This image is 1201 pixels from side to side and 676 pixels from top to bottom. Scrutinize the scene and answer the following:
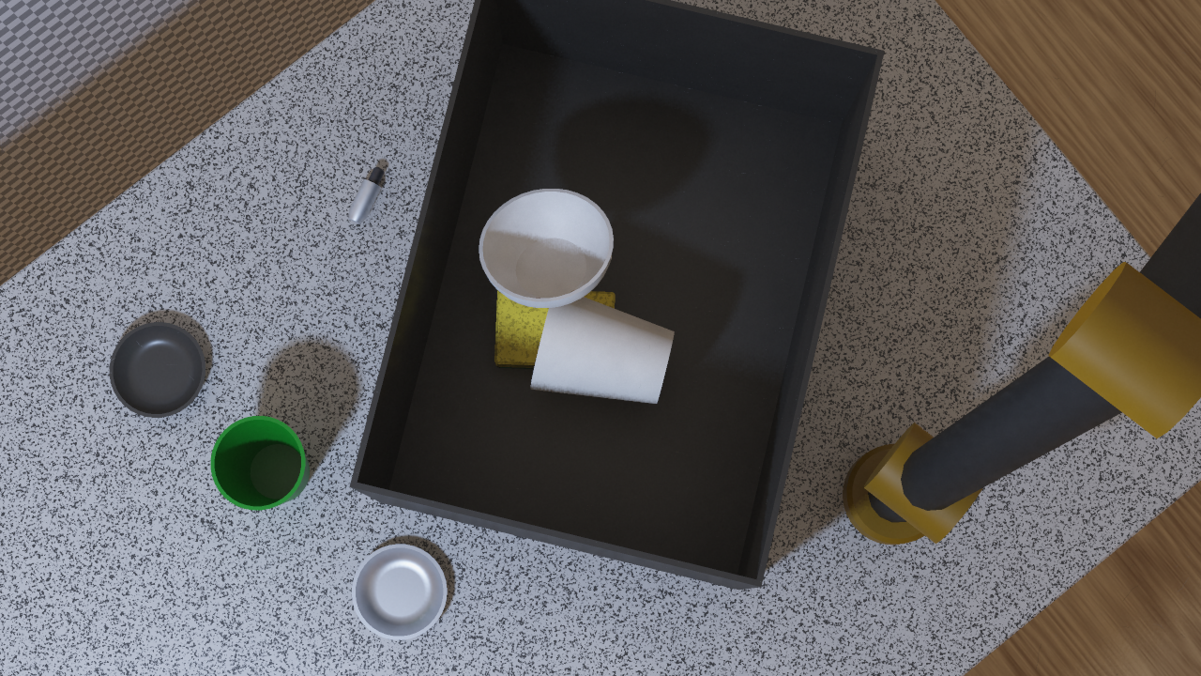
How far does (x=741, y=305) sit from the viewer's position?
67.00 inches

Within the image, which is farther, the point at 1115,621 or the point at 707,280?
the point at 1115,621

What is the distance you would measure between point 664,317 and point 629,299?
33mm

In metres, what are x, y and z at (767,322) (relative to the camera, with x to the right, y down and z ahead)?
(0.138, -0.013, 1.700)

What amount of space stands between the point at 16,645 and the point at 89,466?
155 millimetres

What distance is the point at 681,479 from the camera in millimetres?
1683

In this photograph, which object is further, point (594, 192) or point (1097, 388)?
point (594, 192)

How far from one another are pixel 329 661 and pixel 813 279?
1.625 ft

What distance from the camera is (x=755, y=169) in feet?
5.632

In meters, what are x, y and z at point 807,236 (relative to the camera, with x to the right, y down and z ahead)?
(0.171, -0.084, 1.710)

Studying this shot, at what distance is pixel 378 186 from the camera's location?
1.703 m

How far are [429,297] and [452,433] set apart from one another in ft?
0.400

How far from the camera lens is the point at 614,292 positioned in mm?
1703

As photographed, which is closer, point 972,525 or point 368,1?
point 972,525

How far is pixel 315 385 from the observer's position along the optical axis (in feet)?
5.558

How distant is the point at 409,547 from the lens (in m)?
1.662

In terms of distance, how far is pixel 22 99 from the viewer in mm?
2021
